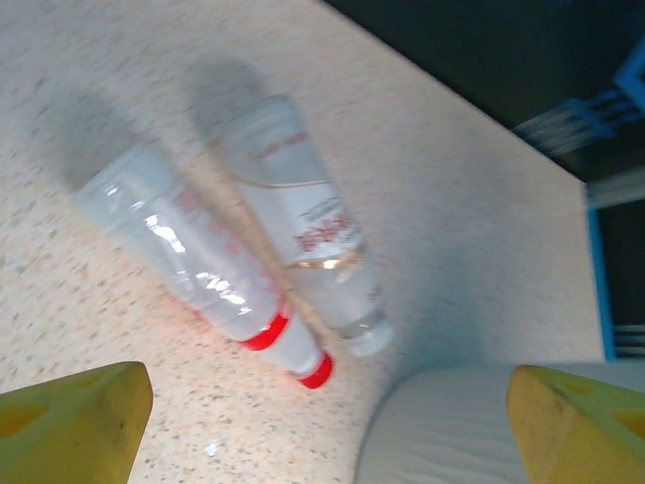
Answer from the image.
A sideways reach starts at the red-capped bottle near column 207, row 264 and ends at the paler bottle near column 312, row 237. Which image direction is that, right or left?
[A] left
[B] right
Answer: [B] right
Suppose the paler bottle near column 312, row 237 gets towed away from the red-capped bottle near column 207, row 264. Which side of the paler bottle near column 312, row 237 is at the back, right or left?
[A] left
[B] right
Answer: [A] left
